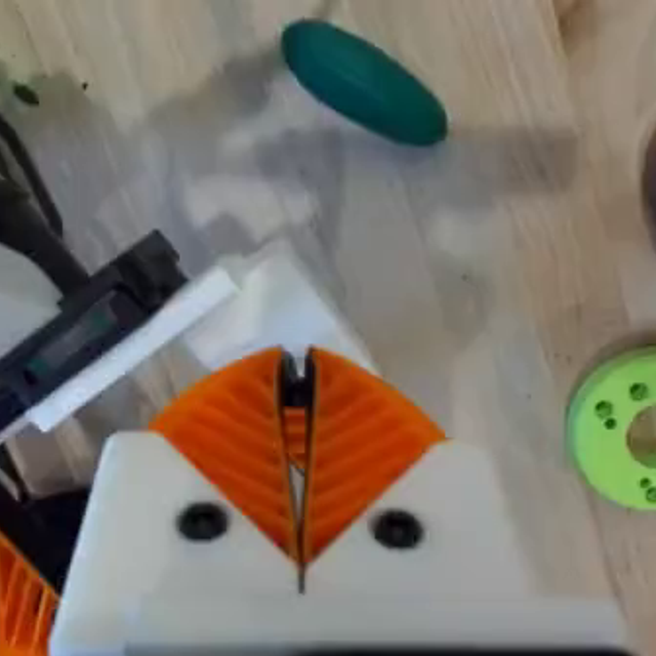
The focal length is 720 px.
the vegetable at (362, 82) len = 9.0 cm
spatial distance the vegetable at (362, 82) to the counter at (489, 254) = 11.2 cm
